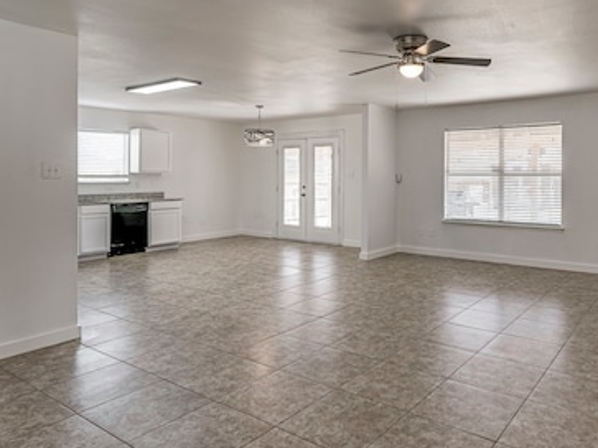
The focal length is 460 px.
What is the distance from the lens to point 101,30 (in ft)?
12.5

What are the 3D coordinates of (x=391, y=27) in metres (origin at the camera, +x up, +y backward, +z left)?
(1.43, -3.18, -0.68)

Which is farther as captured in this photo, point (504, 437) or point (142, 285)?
point (142, 285)

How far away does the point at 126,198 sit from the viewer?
338 inches

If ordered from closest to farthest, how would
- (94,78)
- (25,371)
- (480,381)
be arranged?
(480,381) < (25,371) < (94,78)

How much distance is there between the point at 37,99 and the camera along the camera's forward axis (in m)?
3.96

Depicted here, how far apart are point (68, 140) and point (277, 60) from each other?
187 centimetres

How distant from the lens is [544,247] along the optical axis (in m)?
6.12

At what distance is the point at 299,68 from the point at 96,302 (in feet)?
10.8

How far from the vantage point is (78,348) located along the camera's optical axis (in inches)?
163

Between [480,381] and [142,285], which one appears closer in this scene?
[480,381]

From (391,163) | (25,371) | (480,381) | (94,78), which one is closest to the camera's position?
(480,381)

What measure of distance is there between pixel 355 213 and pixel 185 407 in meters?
6.02

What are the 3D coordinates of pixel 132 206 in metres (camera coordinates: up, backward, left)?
(0.34, -8.36, 2.65)

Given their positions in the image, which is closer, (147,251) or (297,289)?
(297,289)

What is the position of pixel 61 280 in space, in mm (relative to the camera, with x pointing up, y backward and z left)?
(-427, -4236, 1847)

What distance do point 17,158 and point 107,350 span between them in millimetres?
1611

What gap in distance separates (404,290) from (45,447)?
3.66 m

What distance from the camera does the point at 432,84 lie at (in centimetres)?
524

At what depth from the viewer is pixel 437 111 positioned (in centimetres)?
704

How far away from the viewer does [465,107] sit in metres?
6.68

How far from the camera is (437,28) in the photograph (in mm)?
3170

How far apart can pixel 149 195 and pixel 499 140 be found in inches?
245
